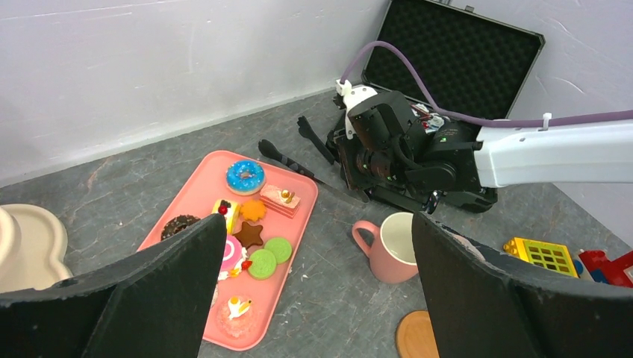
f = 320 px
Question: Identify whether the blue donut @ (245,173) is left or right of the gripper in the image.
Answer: Left, I think.

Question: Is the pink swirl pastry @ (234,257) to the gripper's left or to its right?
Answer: Left, judging by the image.

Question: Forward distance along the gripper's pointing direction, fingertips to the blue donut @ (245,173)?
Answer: 0.289 metres along the approach axis.

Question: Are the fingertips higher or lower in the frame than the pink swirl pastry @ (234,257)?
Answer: The fingertips are higher in the frame.

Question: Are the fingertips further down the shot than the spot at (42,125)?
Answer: Yes.

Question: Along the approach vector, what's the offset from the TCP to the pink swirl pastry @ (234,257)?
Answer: Roughly 0.127 metres ahead of the tips.

